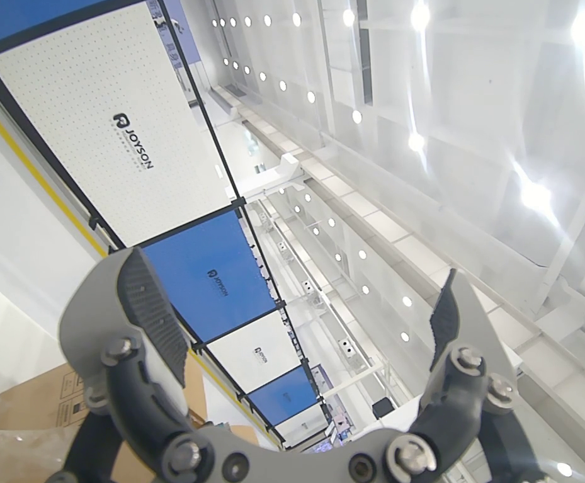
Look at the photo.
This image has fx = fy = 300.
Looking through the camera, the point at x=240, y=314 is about 338.3 centimeters away.
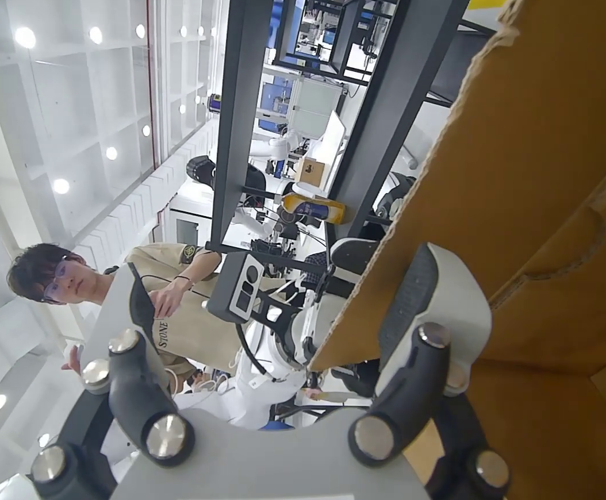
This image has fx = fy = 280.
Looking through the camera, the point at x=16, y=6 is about 213.2 centimeters away.
